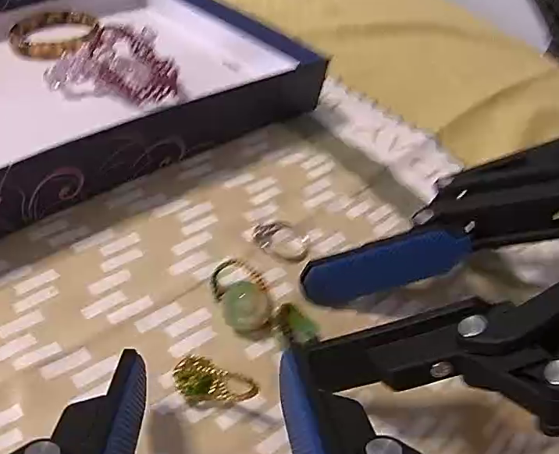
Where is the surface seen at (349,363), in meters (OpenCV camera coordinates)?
(0.020, 0.037, 0.129)

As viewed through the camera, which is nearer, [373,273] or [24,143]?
[373,273]

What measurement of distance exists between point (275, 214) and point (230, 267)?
0.119 feet

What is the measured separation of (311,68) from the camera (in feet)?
0.781

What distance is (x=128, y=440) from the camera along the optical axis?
9.4 cm

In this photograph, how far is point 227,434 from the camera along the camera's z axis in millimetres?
129

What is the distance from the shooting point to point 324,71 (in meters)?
0.248

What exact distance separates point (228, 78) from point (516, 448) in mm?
239

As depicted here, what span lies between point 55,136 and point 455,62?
32.7cm

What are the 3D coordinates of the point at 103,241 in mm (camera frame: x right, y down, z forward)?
(-65, 5, 170)

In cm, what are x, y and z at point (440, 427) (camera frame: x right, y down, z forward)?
(5.5, 6.5, 14.4)

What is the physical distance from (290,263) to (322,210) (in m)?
0.036

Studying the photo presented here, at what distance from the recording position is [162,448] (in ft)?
0.399

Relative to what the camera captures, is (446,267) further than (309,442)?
Yes

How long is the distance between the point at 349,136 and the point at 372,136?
1.5 cm

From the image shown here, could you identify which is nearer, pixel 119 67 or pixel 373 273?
pixel 373 273

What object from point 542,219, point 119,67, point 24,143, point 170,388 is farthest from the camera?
point 119,67

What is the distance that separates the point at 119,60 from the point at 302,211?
134 millimetres

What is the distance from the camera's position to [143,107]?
9.19 inches

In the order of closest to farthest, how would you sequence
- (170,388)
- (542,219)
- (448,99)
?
(170,388), (542,219), (448,99)

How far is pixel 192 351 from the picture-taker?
0.481 ft

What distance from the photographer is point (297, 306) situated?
168mm

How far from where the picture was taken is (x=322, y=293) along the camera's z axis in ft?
0.555
